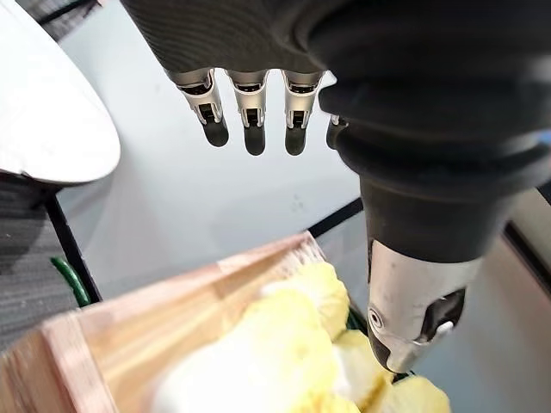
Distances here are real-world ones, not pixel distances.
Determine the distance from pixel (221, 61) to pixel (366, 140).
I'd say 5.5cm.
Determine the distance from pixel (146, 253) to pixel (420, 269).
I'd say 90.0cm.
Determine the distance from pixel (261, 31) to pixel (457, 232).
I'd say 7.3cm.
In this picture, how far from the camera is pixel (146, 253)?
Roughly 83.4cm.
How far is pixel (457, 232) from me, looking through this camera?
6.6cm, roughly.
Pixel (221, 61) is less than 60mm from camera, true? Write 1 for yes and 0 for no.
0
